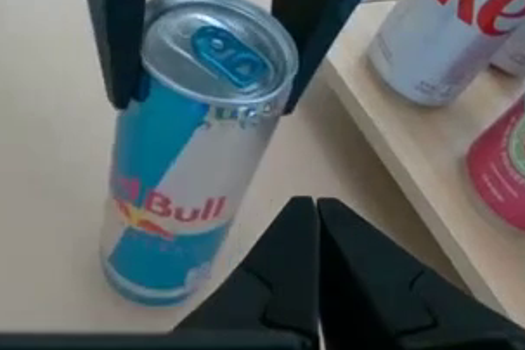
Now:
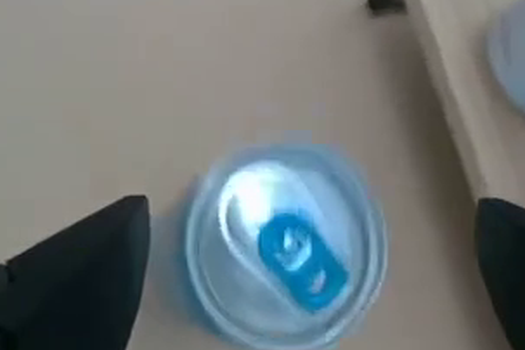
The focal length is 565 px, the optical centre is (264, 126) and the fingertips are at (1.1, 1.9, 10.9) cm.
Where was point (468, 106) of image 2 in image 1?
[381, 122]
